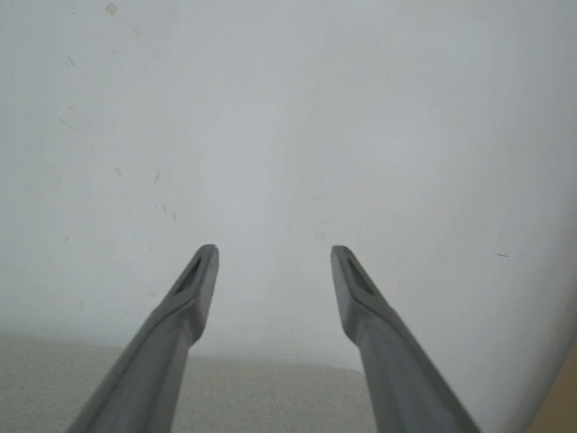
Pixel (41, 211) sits 472mm from the camera.
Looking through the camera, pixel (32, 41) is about 412mm away.
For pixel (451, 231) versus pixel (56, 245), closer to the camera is pixel (56, 245).
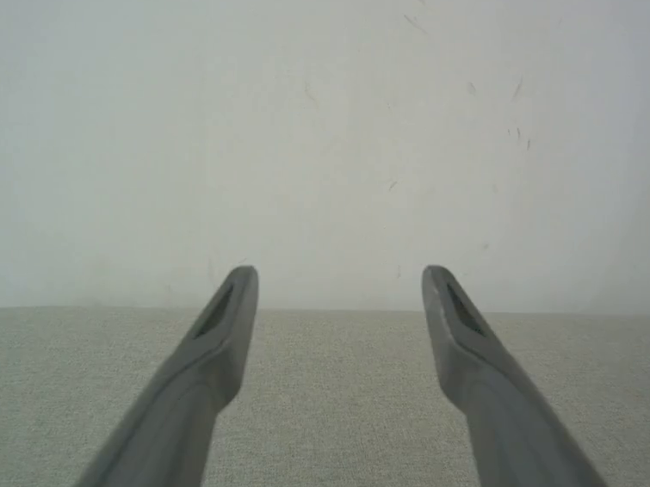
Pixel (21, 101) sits 482mm from the camera.
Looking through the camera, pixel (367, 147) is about 525mm away.
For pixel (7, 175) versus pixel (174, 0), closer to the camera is pixel (174, 0).
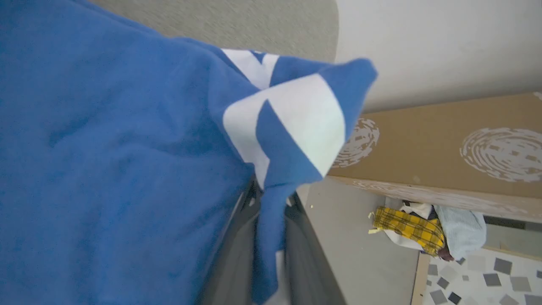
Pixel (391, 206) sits 1165mm from the camera.
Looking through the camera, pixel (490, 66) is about 445mm away.
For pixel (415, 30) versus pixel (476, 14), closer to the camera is pixel (476, 14).
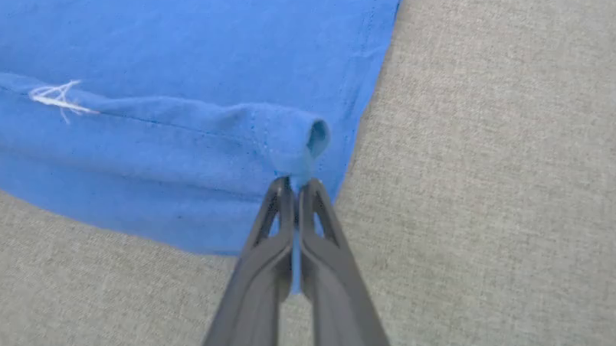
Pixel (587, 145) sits 185mm from the camera.
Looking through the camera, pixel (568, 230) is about 173mm away.
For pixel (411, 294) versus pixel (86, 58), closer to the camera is pixel (411, 294).
